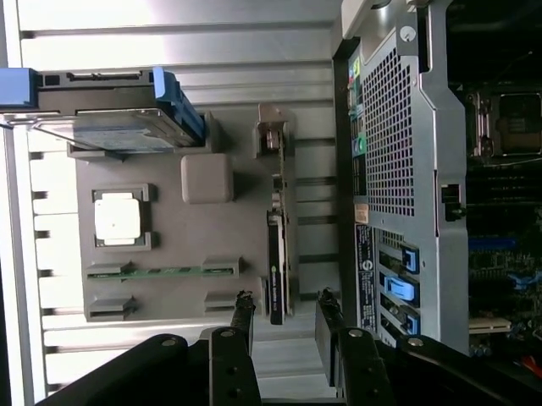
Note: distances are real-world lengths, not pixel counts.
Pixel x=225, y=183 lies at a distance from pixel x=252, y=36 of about 0.21 m.
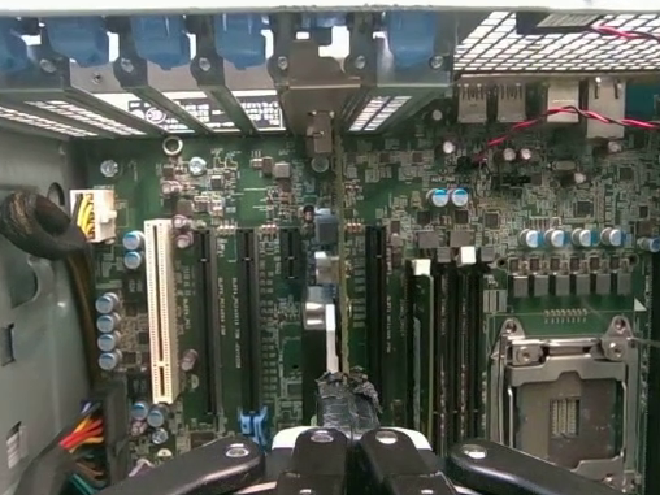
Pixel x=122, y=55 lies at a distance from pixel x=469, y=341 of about 0.20 m.
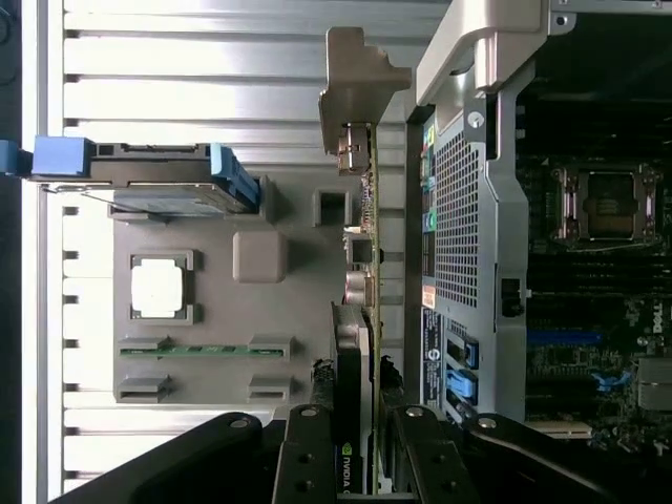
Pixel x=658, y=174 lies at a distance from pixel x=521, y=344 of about 0.27 m.
